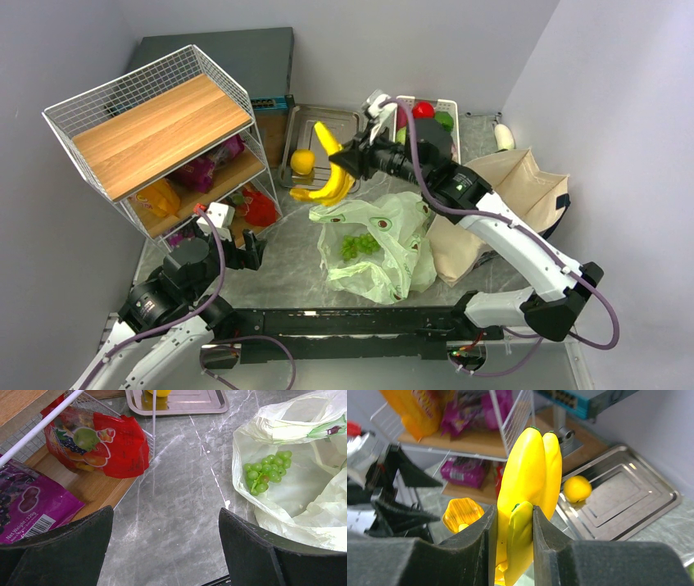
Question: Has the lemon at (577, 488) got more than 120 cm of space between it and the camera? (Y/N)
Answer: N

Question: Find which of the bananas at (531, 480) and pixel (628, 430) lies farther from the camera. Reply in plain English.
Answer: Pixel (628, 430) is further away.

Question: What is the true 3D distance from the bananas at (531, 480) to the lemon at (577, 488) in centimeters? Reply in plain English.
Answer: About 38.8 cm, straight-line.

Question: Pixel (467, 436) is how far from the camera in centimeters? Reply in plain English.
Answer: It's about 40.0 cm away.

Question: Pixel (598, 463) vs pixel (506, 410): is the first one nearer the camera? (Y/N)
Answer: N

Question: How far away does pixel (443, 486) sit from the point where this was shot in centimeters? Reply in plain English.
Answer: The camera is 64.1 cm from pixel (443, 486).

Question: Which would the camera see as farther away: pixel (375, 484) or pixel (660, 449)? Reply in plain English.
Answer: It's pixel (660, 449).

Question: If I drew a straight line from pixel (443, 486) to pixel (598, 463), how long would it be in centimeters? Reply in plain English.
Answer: About 55.0 cm.

